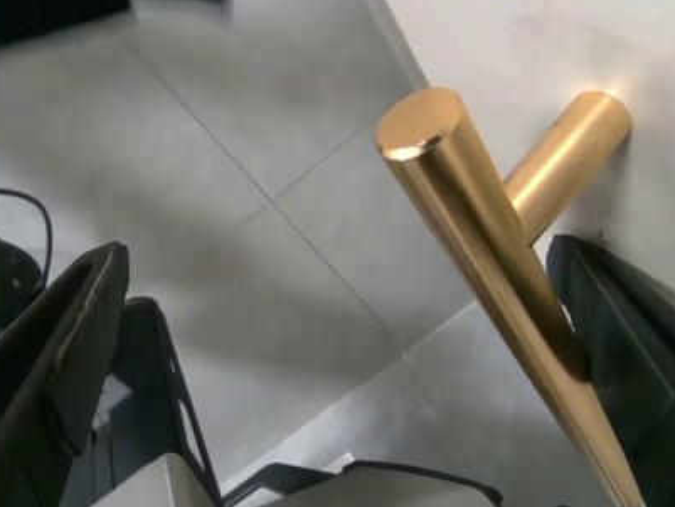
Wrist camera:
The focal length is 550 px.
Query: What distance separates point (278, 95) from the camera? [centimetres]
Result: 57 centimetres
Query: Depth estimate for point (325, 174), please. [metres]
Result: 0.65 metres
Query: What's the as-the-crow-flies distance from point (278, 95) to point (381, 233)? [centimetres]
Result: 24 centimetres
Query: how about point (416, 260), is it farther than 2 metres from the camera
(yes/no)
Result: No
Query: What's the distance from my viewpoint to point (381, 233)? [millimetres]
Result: 730 millimetres
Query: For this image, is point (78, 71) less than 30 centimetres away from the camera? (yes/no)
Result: No
